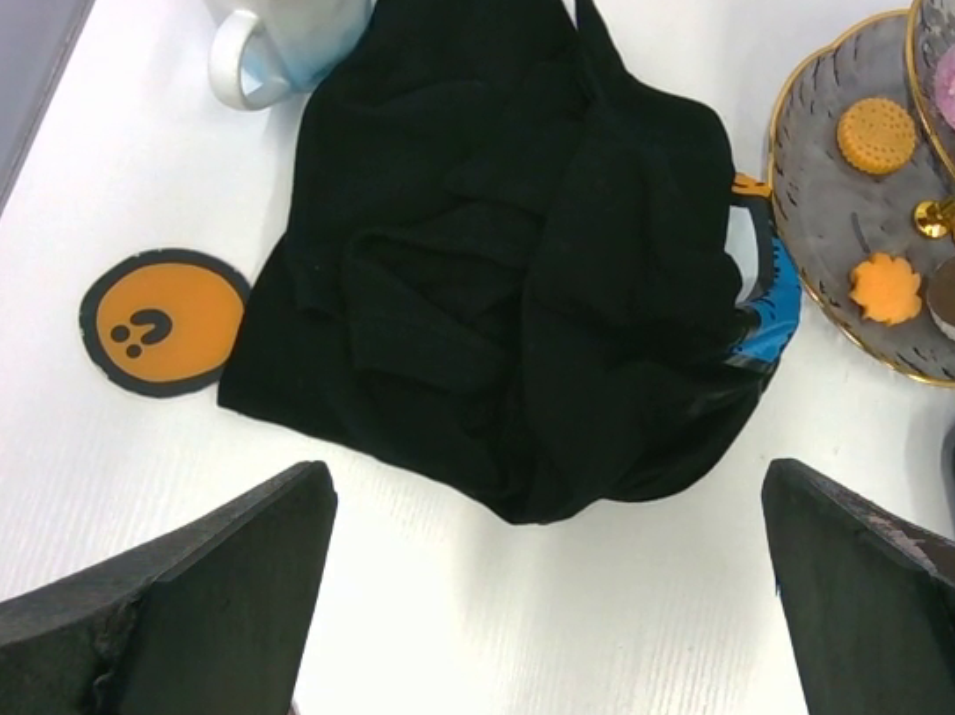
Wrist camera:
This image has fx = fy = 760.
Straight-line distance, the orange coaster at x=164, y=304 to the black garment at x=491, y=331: 18.1 cm.
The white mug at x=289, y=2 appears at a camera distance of 36.5 cm.
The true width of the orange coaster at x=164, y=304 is 8.2 cm.
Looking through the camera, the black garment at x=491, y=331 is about 37.4 cm away.
